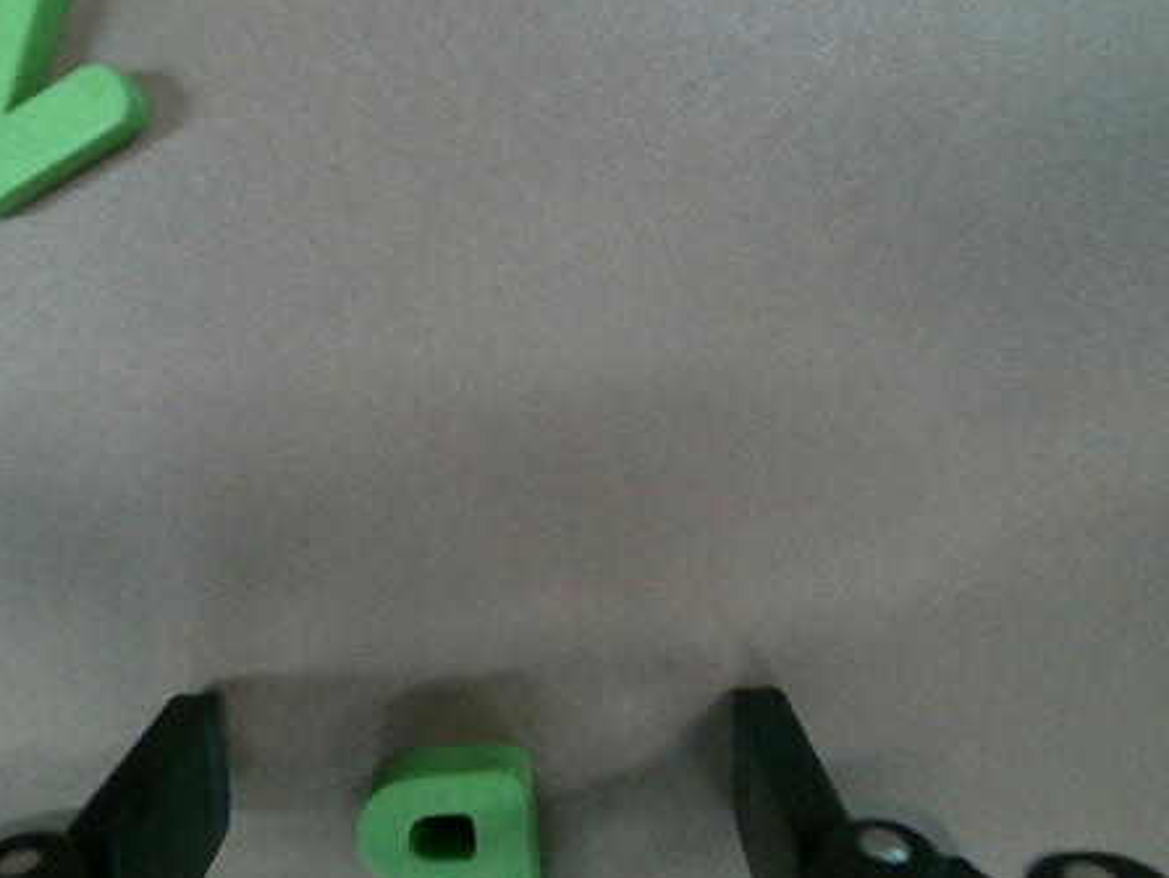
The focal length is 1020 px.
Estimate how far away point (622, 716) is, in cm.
14.8
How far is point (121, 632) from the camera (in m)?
0.151
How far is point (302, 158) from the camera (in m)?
0.140
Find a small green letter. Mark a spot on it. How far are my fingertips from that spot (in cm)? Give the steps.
Where the fingertips would meet: pixel (479, 722), depth ≈ 16.4 cm
Small green letter: pixel (449, 834), depth ≈ 14.8 cm
Ahead = object depth - fingertip depth = 14.8 - 16.4 = -1.6 cm
Right of the fingertips ≈ -0.3 cm
Down from the fingertips ≈ 1.1 cm
Straight-line distance = √(ahead² + right² + down²) = √((-1.6)² + (-0.3)² + 1.1²) = 2.0 cm
